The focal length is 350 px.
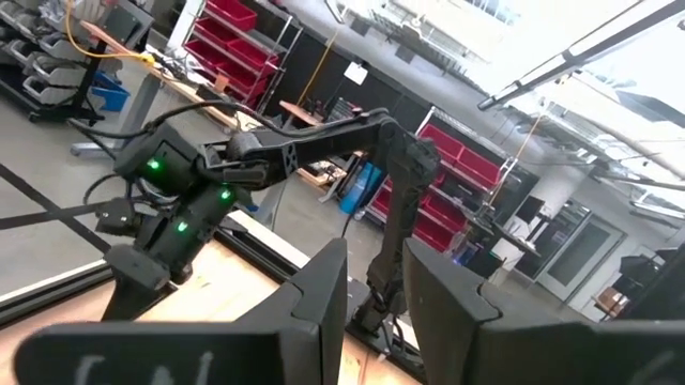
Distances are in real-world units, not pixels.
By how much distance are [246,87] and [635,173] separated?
16.423 ft

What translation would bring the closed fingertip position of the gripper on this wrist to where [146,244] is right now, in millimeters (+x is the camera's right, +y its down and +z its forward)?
(-227, 34, 266)

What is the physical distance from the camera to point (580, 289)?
4.51 metres

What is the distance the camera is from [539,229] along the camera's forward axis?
3.85m

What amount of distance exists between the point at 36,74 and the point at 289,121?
2.67m

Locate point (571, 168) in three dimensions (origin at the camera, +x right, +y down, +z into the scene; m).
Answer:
(2.924, -0.354, 4.451)

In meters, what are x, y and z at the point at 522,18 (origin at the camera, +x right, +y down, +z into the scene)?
(1.734, -1.731, 3.351)

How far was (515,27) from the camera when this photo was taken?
11.473ft

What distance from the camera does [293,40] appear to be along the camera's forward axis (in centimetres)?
471.3

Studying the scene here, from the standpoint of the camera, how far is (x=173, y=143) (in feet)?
1.20

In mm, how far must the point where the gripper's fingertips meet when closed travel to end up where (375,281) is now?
570

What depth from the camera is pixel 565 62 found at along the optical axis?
2.67 m

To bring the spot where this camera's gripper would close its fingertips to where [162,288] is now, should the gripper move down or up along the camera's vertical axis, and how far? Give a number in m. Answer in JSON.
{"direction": "down", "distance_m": 0.075}

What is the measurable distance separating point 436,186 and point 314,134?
4.20 meters

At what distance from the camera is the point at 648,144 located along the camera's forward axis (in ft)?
11.98

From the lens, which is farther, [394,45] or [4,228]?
[394,45]

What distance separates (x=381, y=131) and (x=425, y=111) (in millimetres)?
4427

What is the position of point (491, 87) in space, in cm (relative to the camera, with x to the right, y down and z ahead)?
(192.5, -142.8, 453.1)

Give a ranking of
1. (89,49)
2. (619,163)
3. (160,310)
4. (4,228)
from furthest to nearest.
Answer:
(619,163)
(89,49)
(4,228)
(160,310)

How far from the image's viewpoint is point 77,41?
2.25 metres

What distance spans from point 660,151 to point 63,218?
16.910 ft

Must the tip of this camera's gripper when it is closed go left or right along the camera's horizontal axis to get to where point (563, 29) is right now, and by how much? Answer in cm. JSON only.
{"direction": "right", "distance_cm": 194.7}

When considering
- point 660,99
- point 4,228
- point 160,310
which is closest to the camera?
point 160,310

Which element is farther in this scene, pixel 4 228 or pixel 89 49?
pixel 89 49

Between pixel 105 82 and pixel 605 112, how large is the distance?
195.41 inches

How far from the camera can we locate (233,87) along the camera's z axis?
4633 mm
